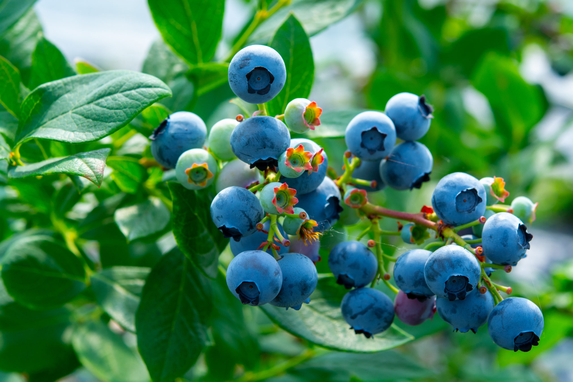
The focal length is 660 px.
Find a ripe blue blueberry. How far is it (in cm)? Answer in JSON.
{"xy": [260, 141], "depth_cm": 17.1}
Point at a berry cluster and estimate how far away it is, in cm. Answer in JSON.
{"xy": [314, 203], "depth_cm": 18.7}
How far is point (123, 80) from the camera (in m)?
0.183
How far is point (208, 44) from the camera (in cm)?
23.9
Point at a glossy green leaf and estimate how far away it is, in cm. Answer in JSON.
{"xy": [87, 105], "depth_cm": 18.4}
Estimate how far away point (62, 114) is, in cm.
18.7
